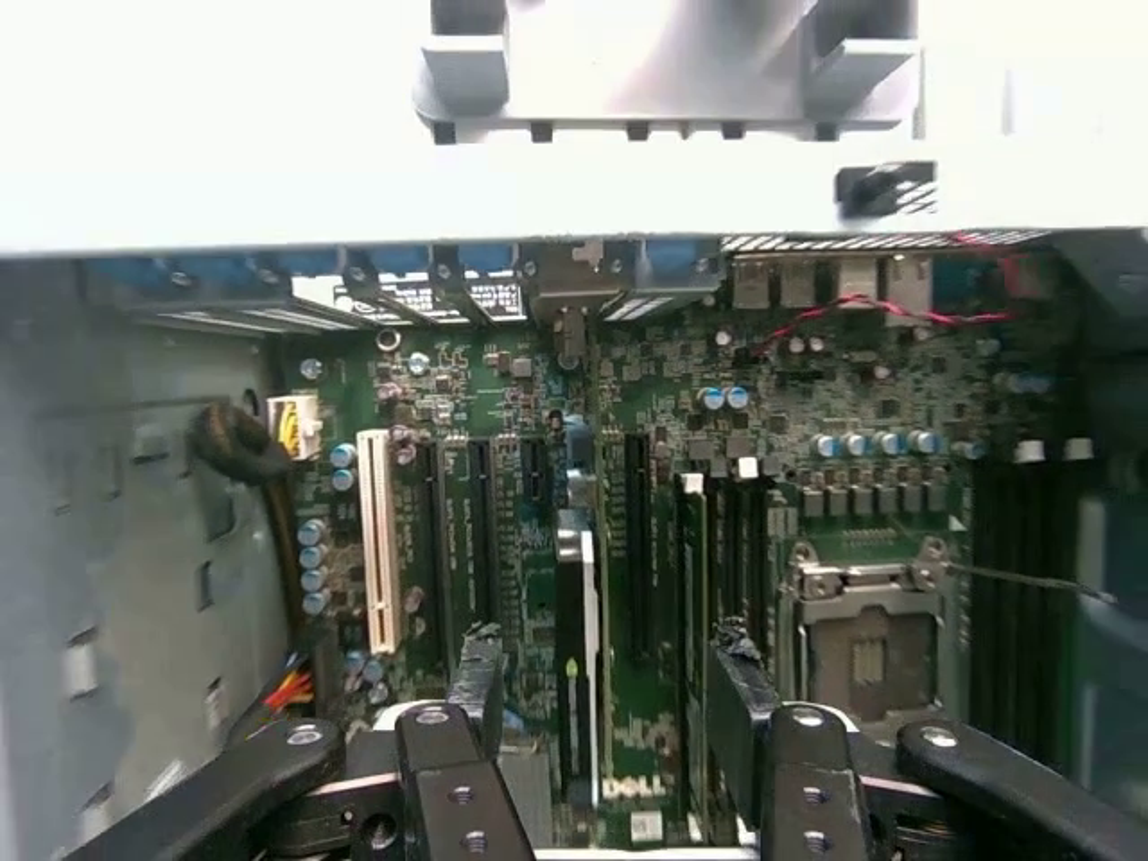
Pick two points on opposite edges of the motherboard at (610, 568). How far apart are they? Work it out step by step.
True span: about 27.4 cm
Edges: (307, 612), (977, 515)
Apparent span = sqrt((977 - 307)^2 + (612 - 515)^2) = 677 px
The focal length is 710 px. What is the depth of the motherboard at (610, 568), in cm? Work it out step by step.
Distance = focal length * true span / apparent span = 710 * 27.4 / 677 = 28.7 cm
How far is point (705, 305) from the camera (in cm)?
27.7
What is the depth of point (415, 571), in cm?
28.2
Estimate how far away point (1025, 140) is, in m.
0.13
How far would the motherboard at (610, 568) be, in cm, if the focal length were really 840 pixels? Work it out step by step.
Distance = focal length * true span / apparent span = 840 * 27.4 / 677 = 34.0 cm
